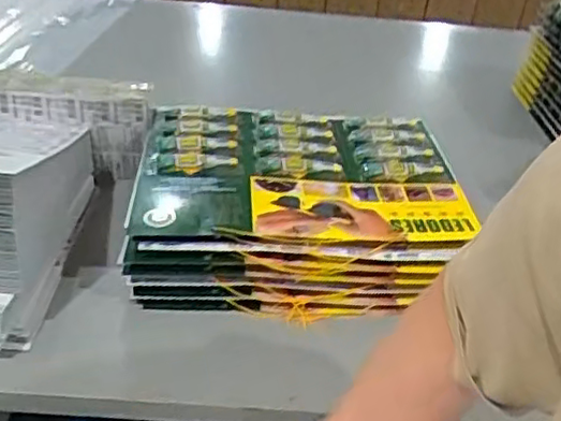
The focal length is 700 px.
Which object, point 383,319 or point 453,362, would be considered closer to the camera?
point 453,362

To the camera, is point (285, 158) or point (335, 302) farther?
point (285, 158)

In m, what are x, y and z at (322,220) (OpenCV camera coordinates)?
(0.042, 0.010, 0.701)

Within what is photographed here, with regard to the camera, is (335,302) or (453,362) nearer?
(453,362)

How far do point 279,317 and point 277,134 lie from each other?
26.3cm

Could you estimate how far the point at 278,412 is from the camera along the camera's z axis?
600 mm

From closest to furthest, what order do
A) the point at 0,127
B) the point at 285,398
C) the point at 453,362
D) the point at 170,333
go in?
1. the point at 453,362
2. the point at 285,398
3. the point at 170,333
4. the point at 0,127

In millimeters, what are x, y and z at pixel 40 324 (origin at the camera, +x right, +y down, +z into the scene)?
(-233, 111, 684)

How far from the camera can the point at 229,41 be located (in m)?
2.190

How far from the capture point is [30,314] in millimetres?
691

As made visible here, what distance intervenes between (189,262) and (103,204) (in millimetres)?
293

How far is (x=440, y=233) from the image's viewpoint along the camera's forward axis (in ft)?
2.283

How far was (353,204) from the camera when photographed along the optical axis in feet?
2.423

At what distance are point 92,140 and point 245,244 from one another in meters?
0.325

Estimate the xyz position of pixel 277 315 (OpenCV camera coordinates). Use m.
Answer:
(-0.003, 0.106, 0.706)

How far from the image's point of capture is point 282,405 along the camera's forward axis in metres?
0.601

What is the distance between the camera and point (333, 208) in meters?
0.722

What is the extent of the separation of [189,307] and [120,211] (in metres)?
0.291

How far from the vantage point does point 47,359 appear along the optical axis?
2.035 ft

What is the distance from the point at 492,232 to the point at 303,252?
0.322 metres

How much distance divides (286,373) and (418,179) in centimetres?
29.0

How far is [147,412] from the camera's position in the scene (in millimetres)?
599

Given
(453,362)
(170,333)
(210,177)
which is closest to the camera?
(453,362)
